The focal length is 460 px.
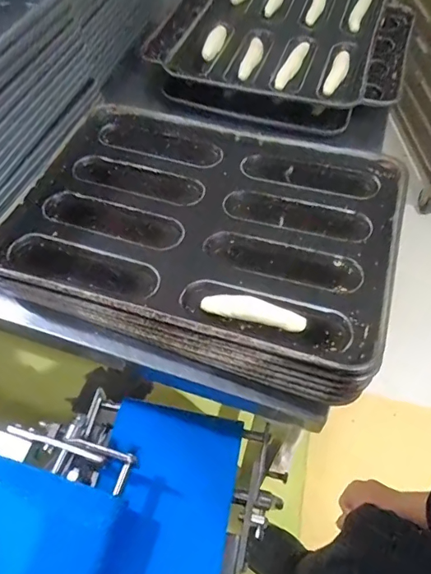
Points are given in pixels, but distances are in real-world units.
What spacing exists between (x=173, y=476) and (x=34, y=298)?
332 mm

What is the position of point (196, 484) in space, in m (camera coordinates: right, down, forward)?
(-0.029, 0.298, 0.692)

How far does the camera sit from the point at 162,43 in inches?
42.30

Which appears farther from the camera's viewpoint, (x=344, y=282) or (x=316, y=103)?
(x=316, y=103)

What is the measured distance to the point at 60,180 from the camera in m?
0.718

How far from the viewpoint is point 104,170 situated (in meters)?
0.747

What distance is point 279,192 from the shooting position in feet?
2.321

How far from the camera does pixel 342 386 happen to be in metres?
0.532

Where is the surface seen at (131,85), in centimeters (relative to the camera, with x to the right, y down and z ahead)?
(-19.9, -47.6, 108.3)

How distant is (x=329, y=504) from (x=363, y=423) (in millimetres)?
281

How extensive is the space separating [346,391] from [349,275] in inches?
6.03

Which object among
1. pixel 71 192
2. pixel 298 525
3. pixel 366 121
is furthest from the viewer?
pixel 298 525

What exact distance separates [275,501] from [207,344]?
302 mm

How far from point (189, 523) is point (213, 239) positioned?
41.2 cm

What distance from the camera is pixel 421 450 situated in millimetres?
1479

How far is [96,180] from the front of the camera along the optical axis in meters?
0.734

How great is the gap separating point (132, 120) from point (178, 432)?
0.535 meters

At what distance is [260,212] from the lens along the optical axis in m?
0.688

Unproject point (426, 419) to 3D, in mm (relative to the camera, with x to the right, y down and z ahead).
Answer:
(687, 432, 1497)

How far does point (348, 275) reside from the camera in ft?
1.973

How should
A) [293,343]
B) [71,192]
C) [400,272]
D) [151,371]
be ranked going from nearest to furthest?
[293,343], [151,371], [71,192], [400,272]

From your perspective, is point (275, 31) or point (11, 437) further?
point (275, 31)
